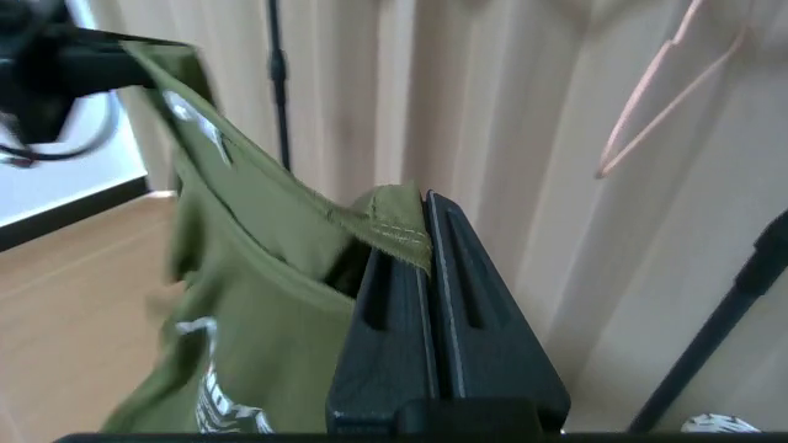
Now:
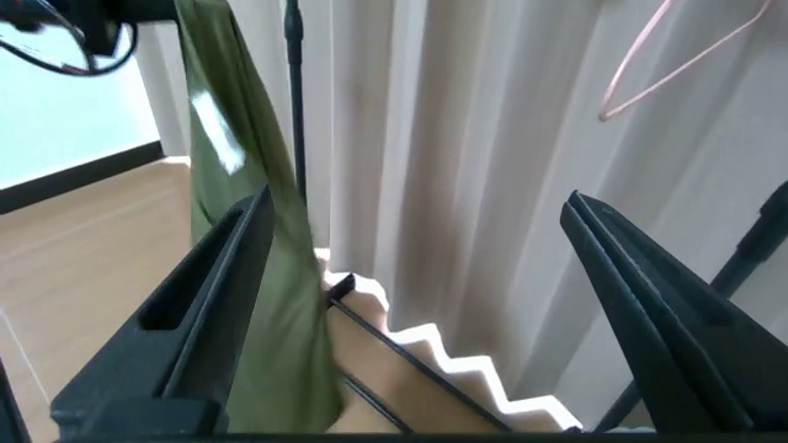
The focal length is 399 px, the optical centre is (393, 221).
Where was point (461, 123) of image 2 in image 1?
[449, 157]
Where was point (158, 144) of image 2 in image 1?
[144, 180]
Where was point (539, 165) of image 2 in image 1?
[529, 196]
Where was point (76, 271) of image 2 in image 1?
[61, 317]
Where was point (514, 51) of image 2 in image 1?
[498, 88]
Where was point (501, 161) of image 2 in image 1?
[491, 194]
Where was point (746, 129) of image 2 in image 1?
[730, 160]
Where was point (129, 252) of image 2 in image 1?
[116, 294]
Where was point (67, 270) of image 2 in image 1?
[50, 316]
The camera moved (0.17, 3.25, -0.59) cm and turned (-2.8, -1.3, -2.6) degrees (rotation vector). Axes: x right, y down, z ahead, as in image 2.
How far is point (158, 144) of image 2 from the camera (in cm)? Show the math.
In image 1: (144, 180)
Lens distortion: small
Without the rotation = (144, 180) rotated by (2.8, 1.3, 2.6) degrees = (157, 150)
Disparity in y = 150 - 144 = 6 px, too small to triangulate
Depth ≈ 191.2 cm
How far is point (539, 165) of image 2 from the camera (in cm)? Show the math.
In image 1: (529, 196)
Lens distortion: small
Without the rotation = (529, 196) rotated by (2.8, 1.3, 2.6) degrees = (541, 183)
Disparity in y = 183 - 165 = 18 px
Pixels from centre = 183 - 221 = -38 px
Depth = (focal length * move down - pixels from centre * move ahead) / disparity = (399 * 3.25 - (-38) * (-0.59)) / 18 = (1296.75 - 22.42) / 18 = 1274.33 / 18 = 70.8 cm
